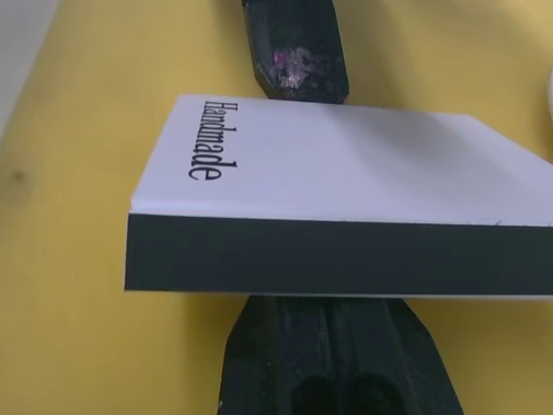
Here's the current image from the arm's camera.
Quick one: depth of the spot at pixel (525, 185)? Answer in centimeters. 8.3cm
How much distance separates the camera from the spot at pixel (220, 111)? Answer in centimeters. 10.6cm
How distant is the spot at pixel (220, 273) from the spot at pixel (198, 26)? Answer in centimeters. 11.6cm
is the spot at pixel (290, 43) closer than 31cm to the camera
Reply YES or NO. YES
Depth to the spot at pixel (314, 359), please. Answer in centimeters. 6.2cm
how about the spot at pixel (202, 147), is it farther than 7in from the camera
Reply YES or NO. NO
